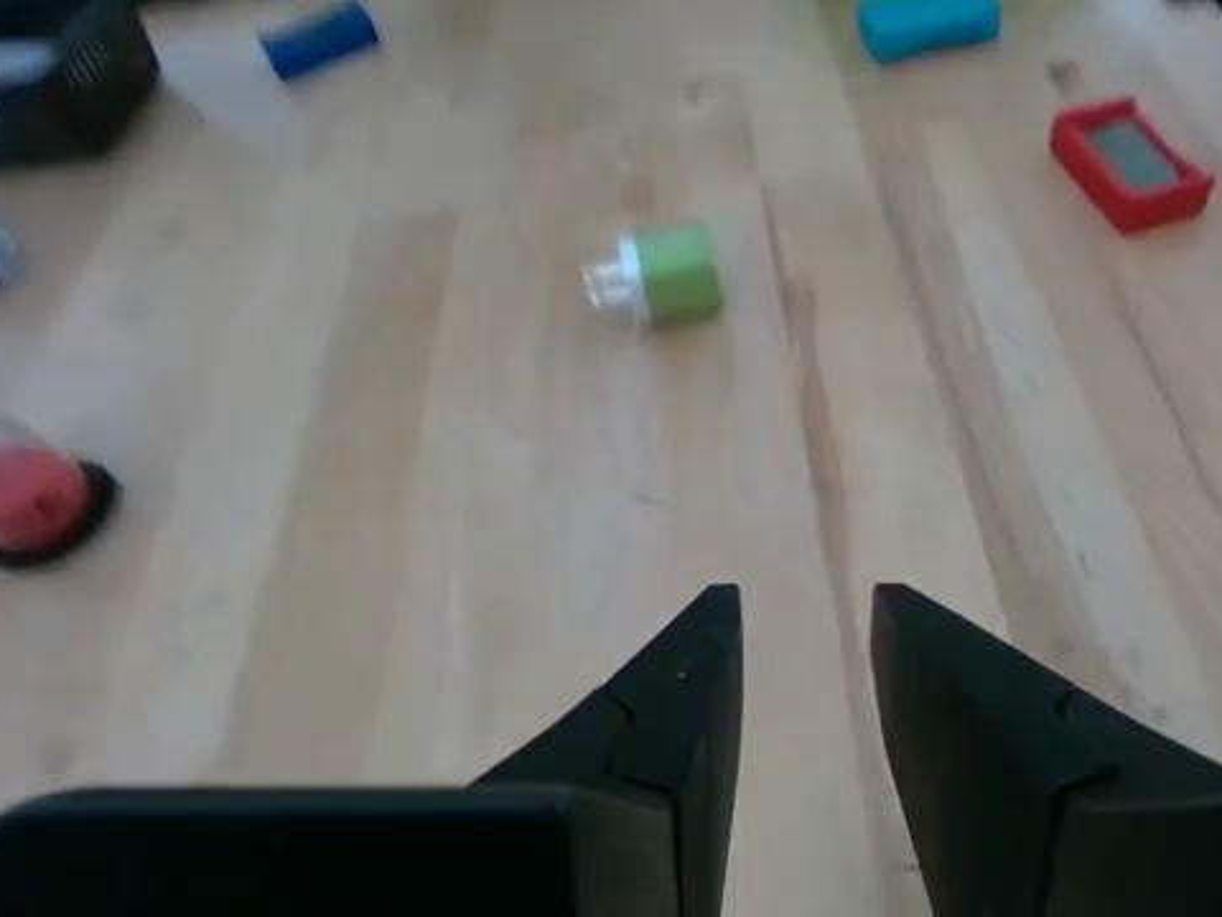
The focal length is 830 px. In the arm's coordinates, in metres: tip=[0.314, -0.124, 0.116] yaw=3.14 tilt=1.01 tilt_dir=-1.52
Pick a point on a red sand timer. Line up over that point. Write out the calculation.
Red sand timer: at (31, 497)
Where the gripper would land: (809, 839)
Gap right in the picture ≈ -0.254 m
Gap up in the picture ≈ 0.110 m
Picture right, in the arm's axes = (cos(yaw), sin(yaw)) = (cos(3.14), sin(3.14)) = (-1.000, 0.002)
Picture up, in the arm's axes = (-sin(yaw), cos(yaw)) = (-0.002, -1.000)
Move = gap right × picture right + gap up × picture up = -0.254 × (-1.000, 0.002) + 0.110 × (-0.002, -1.000) = (0.254, -0.111) m
New position = tip + move = (0.314, -0.124) + (0.254, -0.111) = (0.568, -0.235) m
Distance to move = √(0.254² + (-0.111)²) = 0.277 m
Lined up before the move (within 0.02 m)? 0.277 ≥ 0.02, so no
